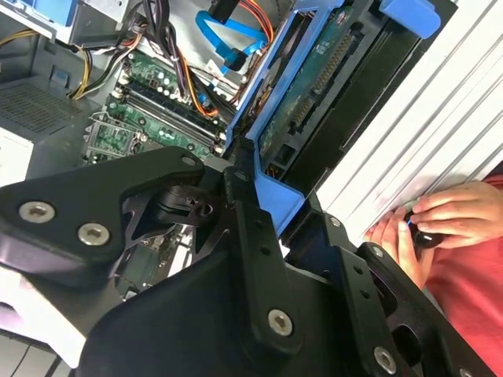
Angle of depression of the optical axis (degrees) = 62°
